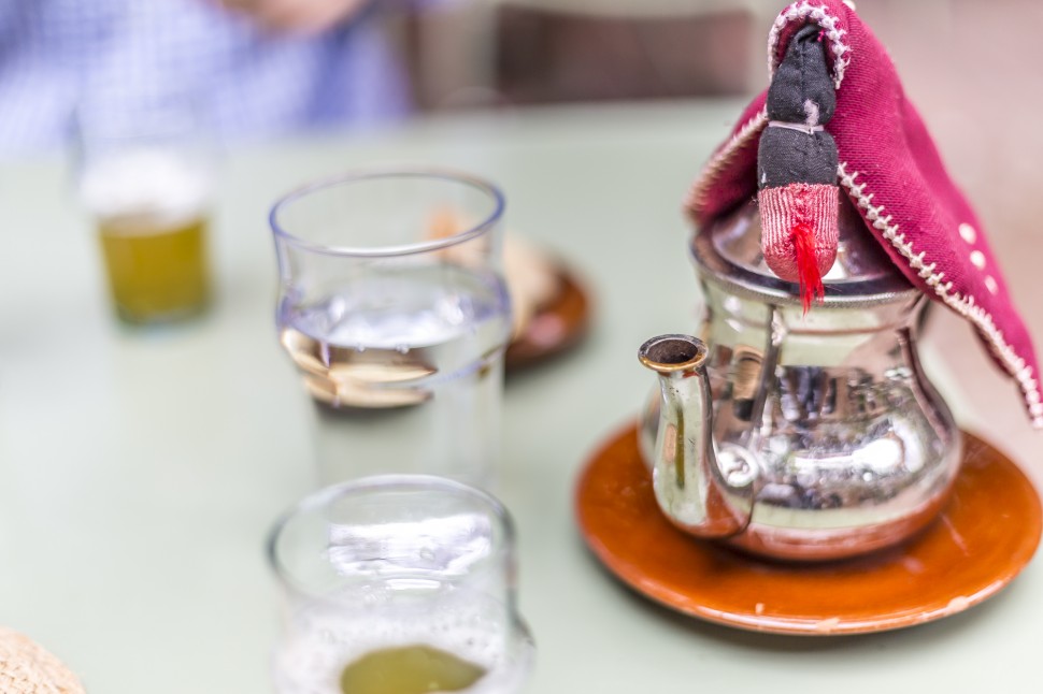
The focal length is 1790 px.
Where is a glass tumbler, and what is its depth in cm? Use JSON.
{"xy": [396, 319], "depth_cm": 64.7}
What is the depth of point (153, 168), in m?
0.794
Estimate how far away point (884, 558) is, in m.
0.581
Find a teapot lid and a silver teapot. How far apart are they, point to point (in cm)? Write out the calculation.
Teapot lid: at (754, 275), depth ~ 55.8 cm
Silver teapot: at (799, 405), depth ~ 56.3 cm
Difference across the image ~ 4.3 cm
Depth difference = 56.3 - 55.8 = 0.5 cm
Straight-line distance = sqrt(difference across the image**2 + depth difference**2) = sqrt(4.3**2 + 0.5**2) = 4.3 cm
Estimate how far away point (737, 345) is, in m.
0.575
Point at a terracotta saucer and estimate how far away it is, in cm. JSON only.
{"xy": [814, 589], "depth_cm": 56.8}
